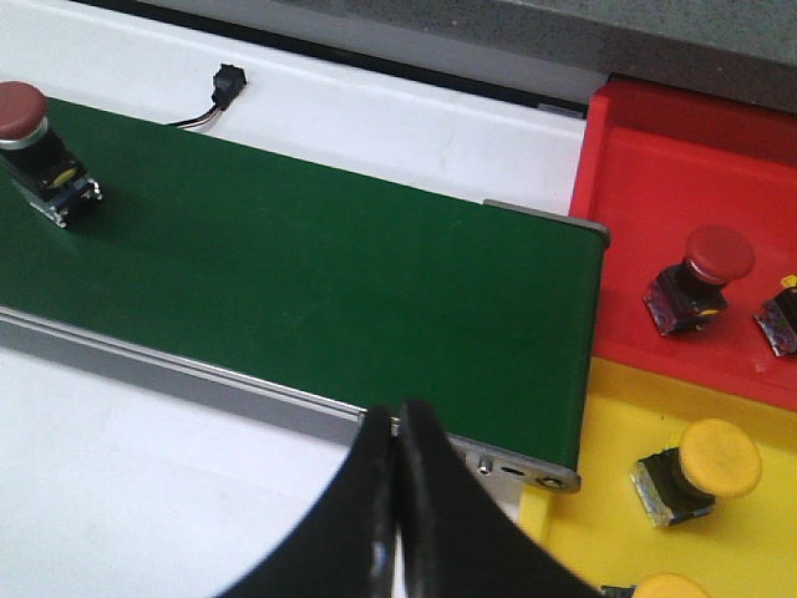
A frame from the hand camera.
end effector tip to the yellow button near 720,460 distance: 23.5cm
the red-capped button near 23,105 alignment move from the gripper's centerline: 18.9cm to the left, then 4.7cm up
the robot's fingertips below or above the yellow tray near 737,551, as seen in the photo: above
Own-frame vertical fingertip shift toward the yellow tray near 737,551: down
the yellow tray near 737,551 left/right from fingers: 18.4cm to the right
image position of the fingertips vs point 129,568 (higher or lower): higher
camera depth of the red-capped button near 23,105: 30.7cm
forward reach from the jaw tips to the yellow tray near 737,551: 17.0cm
